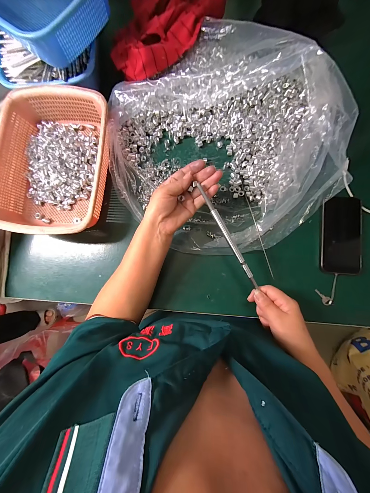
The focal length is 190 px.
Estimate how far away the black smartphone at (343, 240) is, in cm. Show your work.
Edges: (340, 196), (340, 274)
Actual size across the line of sight ≈ 16.0 cm
Apparent size = 274 − 196 = 78 px
Distance from the camera = focal length × actual size / apparent size = 190 × 16.0 / 78 = 39.0 cm
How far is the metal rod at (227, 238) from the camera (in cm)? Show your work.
Edges: (195, 181), (257, 288)
Actual size across the line of sight ≈ 22.0 cm
Apparent size = √((257 − 195)² + (288 − 181)²) = 124 px
Distance from the camera = focal length × actual size / apparent size = 190 × 22.0 / 124 = 33.7 cm
